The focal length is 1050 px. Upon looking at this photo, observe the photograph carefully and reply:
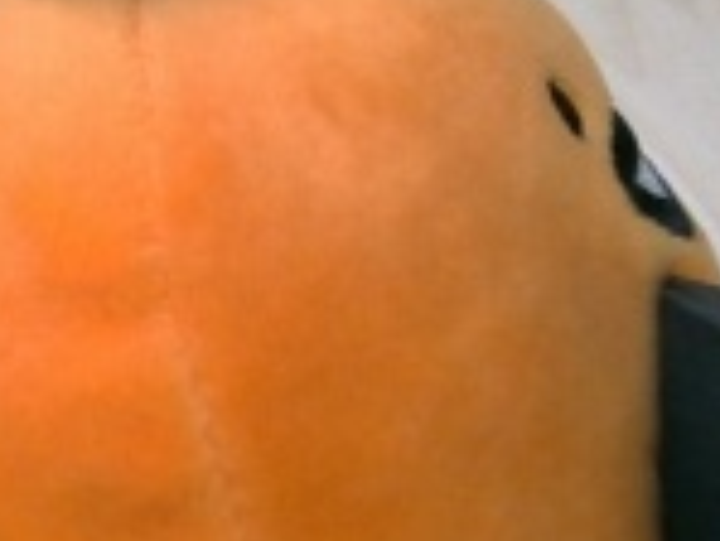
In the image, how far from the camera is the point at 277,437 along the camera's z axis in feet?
0.244

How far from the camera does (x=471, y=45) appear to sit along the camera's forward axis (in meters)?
0.086

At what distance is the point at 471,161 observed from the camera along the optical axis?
0.083 m

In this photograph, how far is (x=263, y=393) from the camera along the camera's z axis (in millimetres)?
74

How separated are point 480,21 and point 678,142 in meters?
0.166

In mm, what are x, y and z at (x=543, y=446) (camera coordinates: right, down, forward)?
(13, 13, 84)

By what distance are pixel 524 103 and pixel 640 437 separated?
1.13 inches

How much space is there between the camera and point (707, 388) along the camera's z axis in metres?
0.091

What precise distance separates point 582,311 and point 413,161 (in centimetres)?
2.0

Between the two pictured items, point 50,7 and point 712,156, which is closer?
point 50,7

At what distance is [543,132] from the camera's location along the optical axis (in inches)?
3.50

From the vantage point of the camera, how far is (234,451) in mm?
73

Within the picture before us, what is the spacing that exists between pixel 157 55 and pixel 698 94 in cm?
18.6

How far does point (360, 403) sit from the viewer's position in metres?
0.077

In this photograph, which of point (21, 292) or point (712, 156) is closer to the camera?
point (21, 292)

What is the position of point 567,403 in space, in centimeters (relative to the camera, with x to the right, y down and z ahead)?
(1.5, 1.0, 8.7)

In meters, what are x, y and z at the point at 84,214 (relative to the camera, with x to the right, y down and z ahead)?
(-0.020, -0.004, 0.073)

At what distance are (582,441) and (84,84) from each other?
0.048m

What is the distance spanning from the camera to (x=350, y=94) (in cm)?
7.8

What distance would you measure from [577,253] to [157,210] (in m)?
0.035
